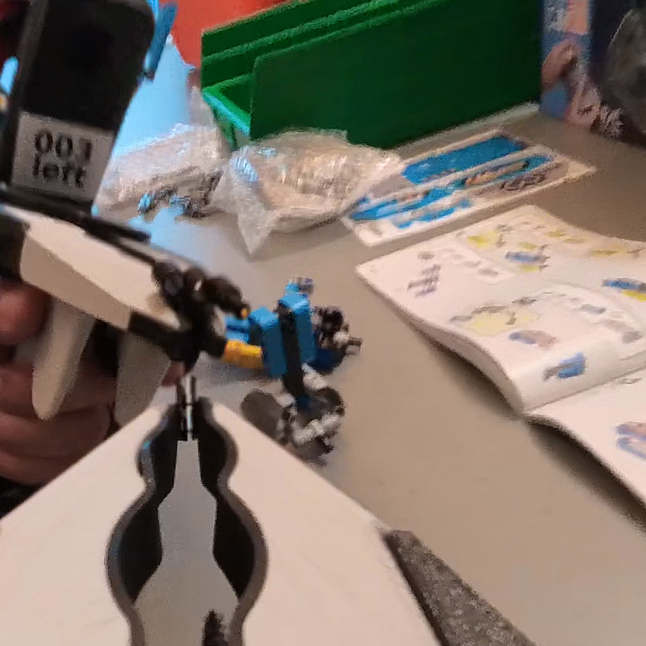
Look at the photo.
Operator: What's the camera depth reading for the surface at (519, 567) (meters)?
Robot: I'd estimate 0.249 m.
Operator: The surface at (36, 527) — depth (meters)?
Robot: 0.085 m.
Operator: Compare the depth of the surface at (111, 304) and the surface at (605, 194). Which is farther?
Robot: The surface at (605, 194) is more distant.
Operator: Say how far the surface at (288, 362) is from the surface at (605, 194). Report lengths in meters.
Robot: About 0.298 m.
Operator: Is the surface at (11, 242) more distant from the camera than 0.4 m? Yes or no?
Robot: no
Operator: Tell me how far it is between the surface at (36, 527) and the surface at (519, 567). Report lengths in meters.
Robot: Just about 0.209 m.
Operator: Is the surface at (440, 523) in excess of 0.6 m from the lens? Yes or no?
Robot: no
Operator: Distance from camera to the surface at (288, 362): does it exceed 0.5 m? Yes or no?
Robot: no
